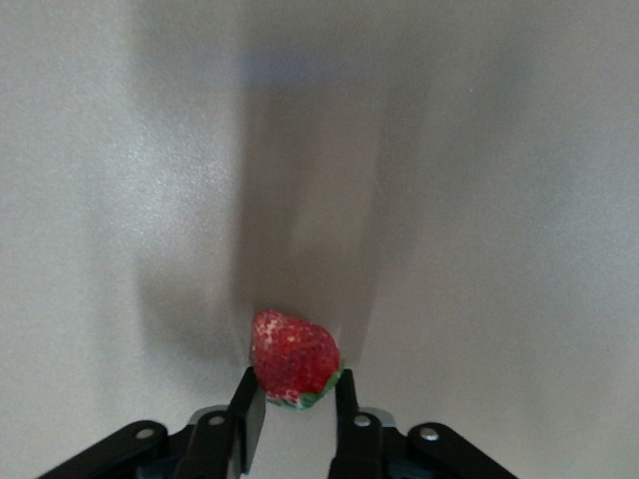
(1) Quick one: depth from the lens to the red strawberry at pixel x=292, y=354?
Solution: 13.1 cm, roughly.
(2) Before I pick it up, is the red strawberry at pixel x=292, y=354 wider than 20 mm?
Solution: Yes.
